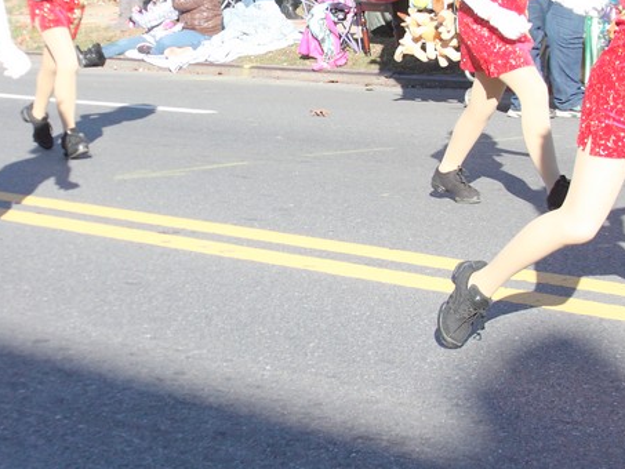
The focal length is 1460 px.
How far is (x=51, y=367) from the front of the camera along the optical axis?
5503mm

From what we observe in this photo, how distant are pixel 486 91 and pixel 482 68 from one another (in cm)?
24

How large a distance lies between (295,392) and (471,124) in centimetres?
274

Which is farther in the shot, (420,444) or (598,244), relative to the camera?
(598,244)

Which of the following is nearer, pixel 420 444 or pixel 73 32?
pixel 420 444

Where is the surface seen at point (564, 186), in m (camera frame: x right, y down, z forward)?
(1.18, -0.23, 6.97)

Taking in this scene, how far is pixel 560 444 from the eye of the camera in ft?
15.4

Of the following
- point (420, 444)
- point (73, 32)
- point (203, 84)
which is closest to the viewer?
point (420, 444)

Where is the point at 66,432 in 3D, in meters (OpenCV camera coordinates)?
(-0.82, 0.66, 4.86)

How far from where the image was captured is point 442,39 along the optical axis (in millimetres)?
8918

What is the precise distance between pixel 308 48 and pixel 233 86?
1.03m

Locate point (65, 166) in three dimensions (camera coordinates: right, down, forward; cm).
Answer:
(-156, -43, 916)

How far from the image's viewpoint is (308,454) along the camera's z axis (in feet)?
15.3

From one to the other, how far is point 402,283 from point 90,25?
11202 millimetres

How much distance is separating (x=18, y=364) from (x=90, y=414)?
636 mm

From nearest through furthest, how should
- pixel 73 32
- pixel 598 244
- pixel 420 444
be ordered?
1. pixel 420 444
2. pixel 598 244
3. pixel 73 32

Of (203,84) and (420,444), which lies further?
(203,84)

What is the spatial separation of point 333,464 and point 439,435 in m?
0.41

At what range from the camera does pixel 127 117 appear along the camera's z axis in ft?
36.1

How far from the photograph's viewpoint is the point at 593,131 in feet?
17.1

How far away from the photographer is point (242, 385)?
5.27 meters

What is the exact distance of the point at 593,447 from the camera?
4.67m

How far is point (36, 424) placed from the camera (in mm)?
4939
